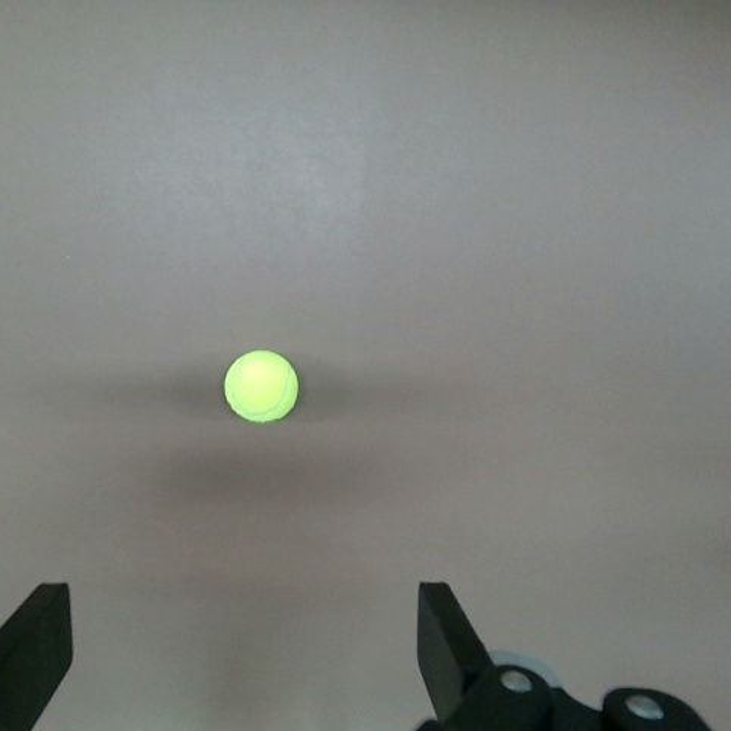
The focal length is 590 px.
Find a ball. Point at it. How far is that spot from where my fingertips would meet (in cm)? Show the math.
Where the fingertips would meet: at (246, 595), depth ≈ 16.4 cm
Ball: at (259, 381), depth ≈ 49.2 cm
Ahead = object depth - fingertip depth = 49.2 - 16.4 = 32.8 cm
Right of the fingertips ≈ -0.9 cm
Down from the fingertips ≈ -5.4 cm
Distance = √(ahead² + right² + down²) = √(32.8² + (-0.9)² + (-5.4)²) = 33.3 cm
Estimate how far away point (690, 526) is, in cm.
55.4
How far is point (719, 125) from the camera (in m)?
0.479
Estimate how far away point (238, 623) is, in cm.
57.1
